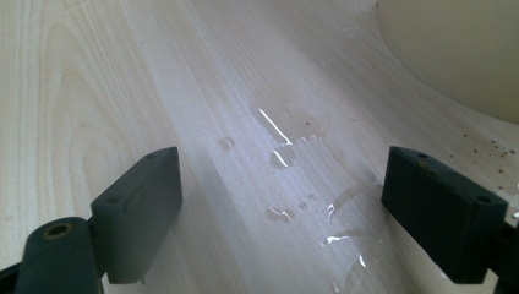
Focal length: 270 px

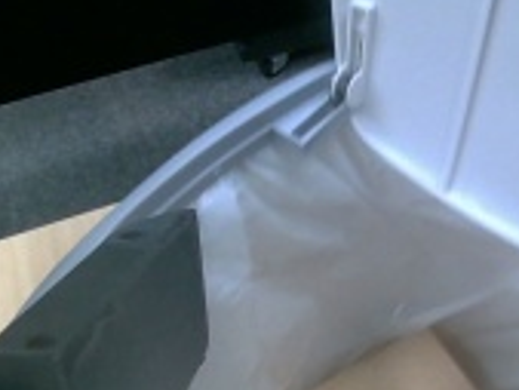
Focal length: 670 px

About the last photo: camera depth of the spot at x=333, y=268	27.4 cm.
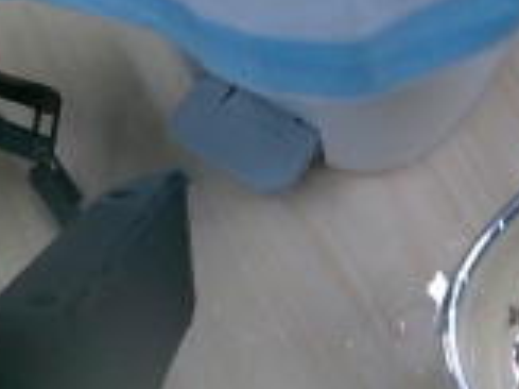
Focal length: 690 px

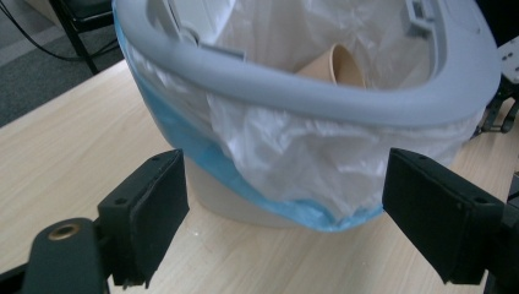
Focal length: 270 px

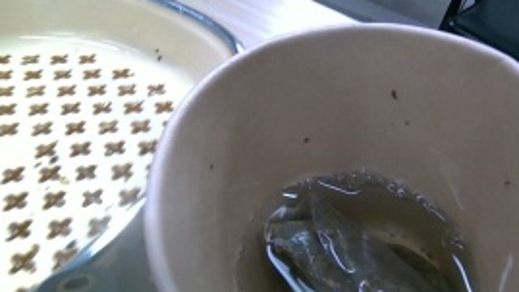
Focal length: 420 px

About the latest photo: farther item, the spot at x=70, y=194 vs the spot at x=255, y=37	The spot at x=255, y=37.
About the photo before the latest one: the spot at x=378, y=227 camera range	34.4 cm.
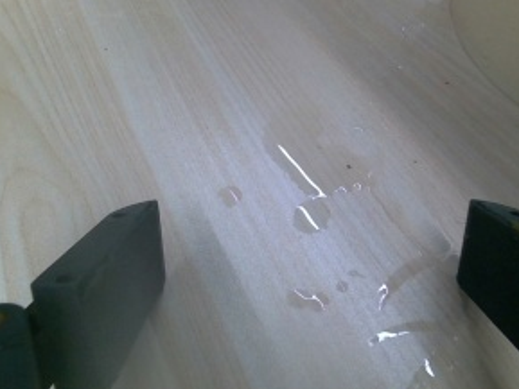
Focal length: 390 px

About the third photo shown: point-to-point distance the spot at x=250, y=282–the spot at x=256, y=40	18.2 cm.
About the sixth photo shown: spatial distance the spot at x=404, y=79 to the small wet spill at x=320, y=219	6.5 cm.
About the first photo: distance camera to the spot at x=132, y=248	6.2 cm.
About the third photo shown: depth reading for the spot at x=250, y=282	33.3 cm.
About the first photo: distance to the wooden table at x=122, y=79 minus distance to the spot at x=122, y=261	7.4 cm.
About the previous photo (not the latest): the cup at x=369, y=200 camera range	13.0 cm.
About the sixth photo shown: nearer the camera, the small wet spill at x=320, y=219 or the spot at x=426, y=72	The small wet spill at x=320, y=219.
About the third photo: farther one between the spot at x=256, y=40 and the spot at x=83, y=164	The spot at x=83, y=164.
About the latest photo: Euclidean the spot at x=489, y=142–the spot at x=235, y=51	9.4 cm.
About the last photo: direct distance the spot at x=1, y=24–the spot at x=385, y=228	16.9 cm.
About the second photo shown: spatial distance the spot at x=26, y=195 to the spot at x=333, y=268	133.4 cm.
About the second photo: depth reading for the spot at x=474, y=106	19.0 cm.
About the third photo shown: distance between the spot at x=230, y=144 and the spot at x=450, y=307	16.5 cm.
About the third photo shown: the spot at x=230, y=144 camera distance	32.8 cm.
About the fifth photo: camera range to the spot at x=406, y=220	12.5 cm.
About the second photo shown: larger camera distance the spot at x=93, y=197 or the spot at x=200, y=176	The spot at x=93, y=197.
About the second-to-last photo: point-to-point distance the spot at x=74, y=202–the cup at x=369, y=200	9.2 cm.
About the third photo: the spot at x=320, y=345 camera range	31.7 cm.
